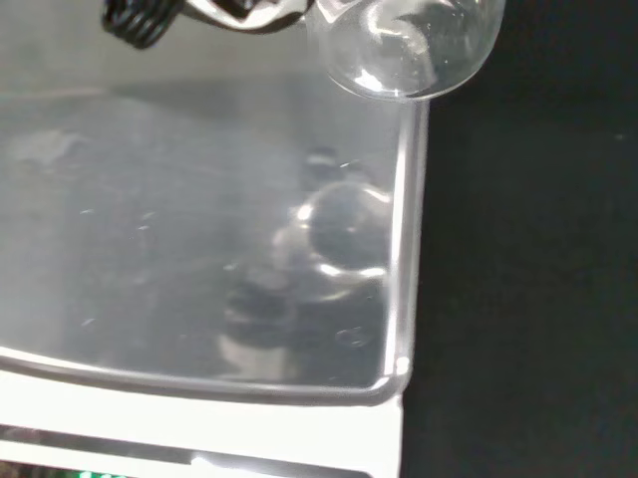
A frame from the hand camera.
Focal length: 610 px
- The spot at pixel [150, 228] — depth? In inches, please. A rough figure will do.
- 9in
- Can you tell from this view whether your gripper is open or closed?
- No, it can't be told
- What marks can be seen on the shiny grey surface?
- It has bright, curved glints of light and some small pale specks.
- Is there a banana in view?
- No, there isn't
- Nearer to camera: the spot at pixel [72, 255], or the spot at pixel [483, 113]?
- the spot at pixel [72, 255]
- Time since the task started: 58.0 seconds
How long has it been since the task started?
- 58.0 seconds
